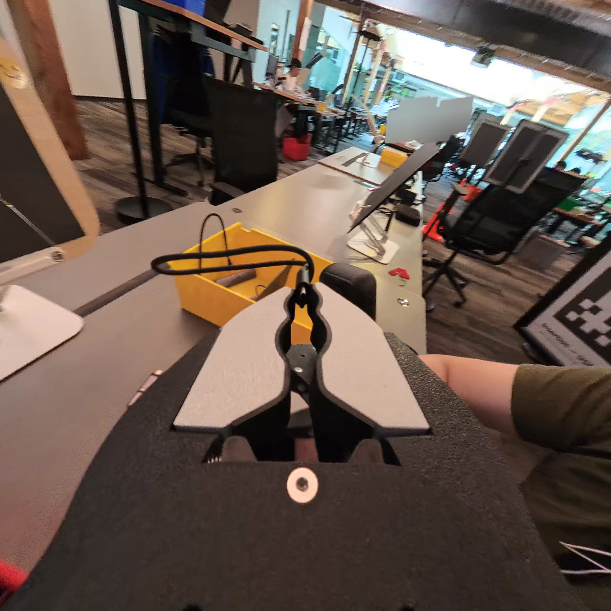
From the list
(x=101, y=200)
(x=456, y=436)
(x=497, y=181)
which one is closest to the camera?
(x=456, y=436)

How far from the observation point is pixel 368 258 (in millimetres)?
915

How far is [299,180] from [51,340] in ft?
4.24

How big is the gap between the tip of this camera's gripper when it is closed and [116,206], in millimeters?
2246

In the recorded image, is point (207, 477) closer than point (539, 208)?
Yes

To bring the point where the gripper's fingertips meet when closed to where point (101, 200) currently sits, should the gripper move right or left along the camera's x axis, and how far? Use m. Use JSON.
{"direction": "left", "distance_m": 1.557}

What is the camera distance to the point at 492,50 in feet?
15.59

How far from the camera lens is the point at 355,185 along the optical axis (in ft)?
5.34

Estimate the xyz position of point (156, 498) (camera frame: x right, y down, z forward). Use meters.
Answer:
(-0.027, 0.035, 0.047)

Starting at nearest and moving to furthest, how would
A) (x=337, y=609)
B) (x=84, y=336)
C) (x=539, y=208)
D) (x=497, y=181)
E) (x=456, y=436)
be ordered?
(x=337, y=609)
(x=456, y=436)
(x=84, y=336)
(x=497, y=181)
(x=539, y=208)

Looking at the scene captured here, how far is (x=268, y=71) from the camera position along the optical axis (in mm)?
3780

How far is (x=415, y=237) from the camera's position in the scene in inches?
47.67

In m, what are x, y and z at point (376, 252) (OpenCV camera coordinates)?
(0.266, -0.197, 0.958)

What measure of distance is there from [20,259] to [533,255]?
187.20 inches

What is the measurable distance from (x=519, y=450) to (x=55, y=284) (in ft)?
6.29

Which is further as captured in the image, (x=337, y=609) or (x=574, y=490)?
(x=574, y=490)

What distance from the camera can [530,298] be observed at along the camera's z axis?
272.7cm

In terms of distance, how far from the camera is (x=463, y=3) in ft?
13.24

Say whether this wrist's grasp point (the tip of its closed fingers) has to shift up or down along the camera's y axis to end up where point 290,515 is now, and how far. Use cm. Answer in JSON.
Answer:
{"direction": "down", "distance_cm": 4.6}

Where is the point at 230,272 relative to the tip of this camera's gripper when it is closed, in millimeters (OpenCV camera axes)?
(-169, -67, 438)

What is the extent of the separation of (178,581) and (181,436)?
0.03m

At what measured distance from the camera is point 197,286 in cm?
41.2

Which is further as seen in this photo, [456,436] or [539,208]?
[539,208]

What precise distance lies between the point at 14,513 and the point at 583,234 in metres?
7.05

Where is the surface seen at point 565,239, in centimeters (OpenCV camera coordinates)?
(483.4, -122.7, 476.3)

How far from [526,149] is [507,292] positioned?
5.704ft

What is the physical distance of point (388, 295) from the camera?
70.5cm
